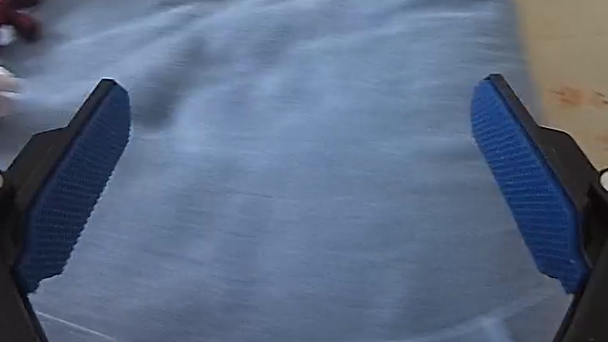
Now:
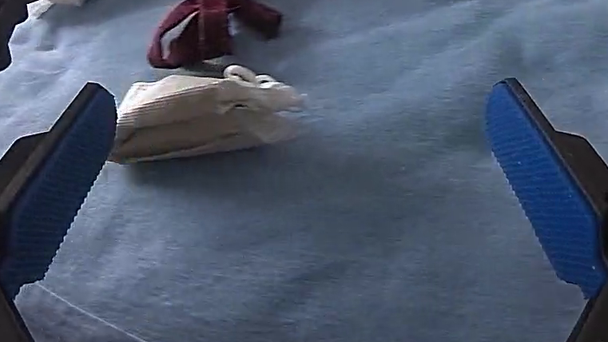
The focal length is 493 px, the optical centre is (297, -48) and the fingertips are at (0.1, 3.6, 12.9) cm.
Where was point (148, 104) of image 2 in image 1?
out of view
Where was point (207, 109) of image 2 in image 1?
out of view
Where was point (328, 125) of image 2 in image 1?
[40, 104]
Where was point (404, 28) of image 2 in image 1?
[123, 31]
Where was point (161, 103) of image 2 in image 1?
out of view
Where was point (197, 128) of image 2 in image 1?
out of view
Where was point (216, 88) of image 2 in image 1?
out of view
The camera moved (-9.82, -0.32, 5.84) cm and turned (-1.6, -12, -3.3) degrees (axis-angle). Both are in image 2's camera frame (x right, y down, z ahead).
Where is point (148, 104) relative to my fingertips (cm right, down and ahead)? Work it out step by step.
In image 1: out of view, so can't triangulate
Depth: about 17.3 cm
Right of the camera: about -5.6 cm
Down from the camera: about 5.7 cm
Offset = (right, down, depth) - fingertips = (-5.6, 5.7, 17.3) - (0.1, 3.6, 12.9) = (-5.7, 2.1, 4.4) cm
Would closing now pinch that exact spot? no
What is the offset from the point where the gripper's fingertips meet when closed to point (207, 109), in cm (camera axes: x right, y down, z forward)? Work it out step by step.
In image 1: out of view, so can't triangulate
Depth: about 16.8 cm
Right of the camera: about -3.2 cm
Down from the camera: about 5.6 cm
Offset = (right, down, depth) - fingertips = (-3.2, 5.6, 16.8) - (0.1, 3.6, 12.9) = (-3.3, 2.0, 3.9) cm
Would closing now pinch that exact spot? no
